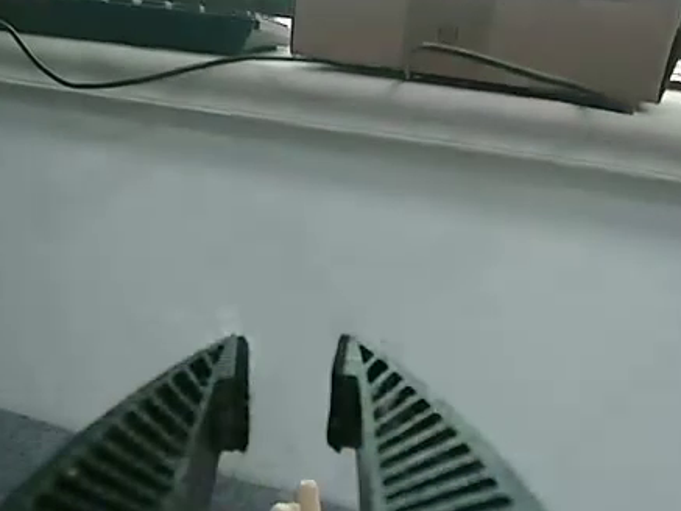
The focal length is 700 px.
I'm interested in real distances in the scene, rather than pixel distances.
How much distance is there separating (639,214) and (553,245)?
44mm

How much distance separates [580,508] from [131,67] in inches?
14.23

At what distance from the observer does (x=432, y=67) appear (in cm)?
34.8

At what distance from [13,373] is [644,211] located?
1.434 feet

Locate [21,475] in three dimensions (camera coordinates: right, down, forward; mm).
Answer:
(-207, 143, 454)

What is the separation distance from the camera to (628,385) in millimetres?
399

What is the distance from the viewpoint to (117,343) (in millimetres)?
483

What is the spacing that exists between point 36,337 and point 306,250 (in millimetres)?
221

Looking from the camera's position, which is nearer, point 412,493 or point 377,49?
point 412,493

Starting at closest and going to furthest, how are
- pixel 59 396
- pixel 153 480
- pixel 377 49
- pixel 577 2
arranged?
1. pixel 153 480
2. pixel 577 2
3. pixel 377 49
4. pixel 59 396

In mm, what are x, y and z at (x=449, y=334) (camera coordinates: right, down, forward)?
(63, 46, 417)

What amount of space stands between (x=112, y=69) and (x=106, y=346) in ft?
0.654

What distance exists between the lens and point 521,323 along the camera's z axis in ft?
1.326

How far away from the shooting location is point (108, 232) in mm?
458

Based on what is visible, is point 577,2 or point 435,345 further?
point 435,345

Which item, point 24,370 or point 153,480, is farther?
point 24,370

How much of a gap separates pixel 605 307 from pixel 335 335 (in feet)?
0.506

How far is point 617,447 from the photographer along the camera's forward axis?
41.1 centimetres

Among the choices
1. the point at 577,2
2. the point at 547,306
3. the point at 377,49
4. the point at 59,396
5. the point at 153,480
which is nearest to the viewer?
the point at 153,480

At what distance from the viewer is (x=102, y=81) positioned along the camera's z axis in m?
0.389

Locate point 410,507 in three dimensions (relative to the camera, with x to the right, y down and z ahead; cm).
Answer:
(0.8, 3.1, 8.9)

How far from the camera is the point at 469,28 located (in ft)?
1.100

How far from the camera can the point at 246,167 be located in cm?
41.8
